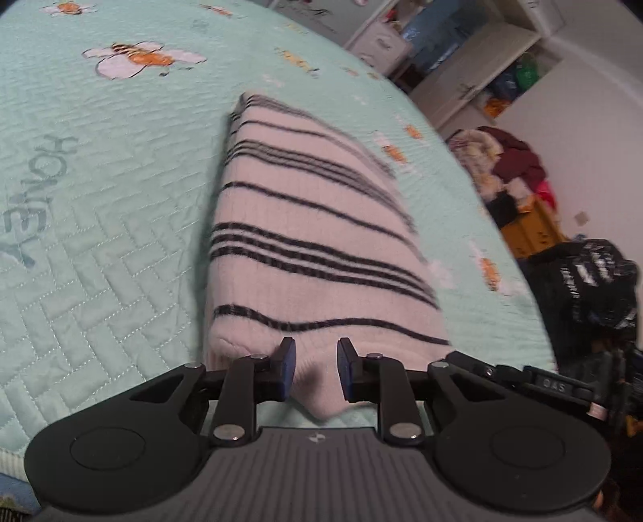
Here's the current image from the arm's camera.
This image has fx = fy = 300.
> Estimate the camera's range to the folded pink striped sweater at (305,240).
7.8 inches
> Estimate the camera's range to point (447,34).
134.3 inches
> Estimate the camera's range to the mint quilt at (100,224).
6.3 inches
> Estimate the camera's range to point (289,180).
8.6 inches
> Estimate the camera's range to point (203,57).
14.4 inches
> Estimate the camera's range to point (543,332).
26.5 inches
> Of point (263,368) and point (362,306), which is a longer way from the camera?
point (362,306)
